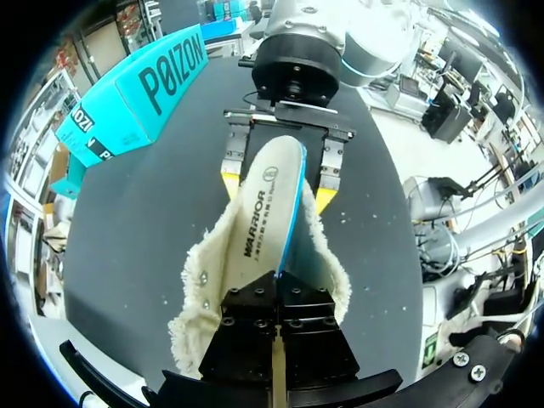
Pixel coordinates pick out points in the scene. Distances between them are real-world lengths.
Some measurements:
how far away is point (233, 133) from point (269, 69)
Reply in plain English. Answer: As the crow flies, point (269, 69) to point (233, 133) is 0.081 m.
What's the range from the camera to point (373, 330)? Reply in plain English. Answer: The image puts point (373, 330) at a depth of 0.145 m.
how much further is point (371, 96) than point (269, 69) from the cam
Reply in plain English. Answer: The distance from the camera to point (371, 96) minus the distance to point (269, 69) comes out to 1.295 m.
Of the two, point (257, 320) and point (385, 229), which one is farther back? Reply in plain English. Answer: Given point (257, 320) and point (385, 229), the farther one from the lens is point (385, 229).
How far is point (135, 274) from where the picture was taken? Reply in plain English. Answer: The camera's distance to point (135, 274) comes out to 0.172 m.
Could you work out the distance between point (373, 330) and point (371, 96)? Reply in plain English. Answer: A string stretched from point (373, 330) to point (371, 96) would measure 1.995 m.
